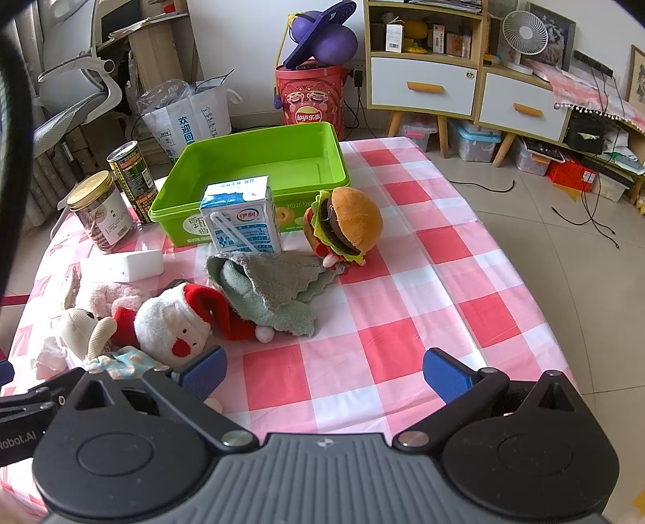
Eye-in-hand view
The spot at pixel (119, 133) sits 136.0cm from the camera.
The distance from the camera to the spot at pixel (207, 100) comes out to 94.9cm.
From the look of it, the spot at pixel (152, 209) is 32.7cm from the camera.
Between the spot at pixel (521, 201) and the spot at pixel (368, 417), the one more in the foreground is the spot at pixel (368, 417).
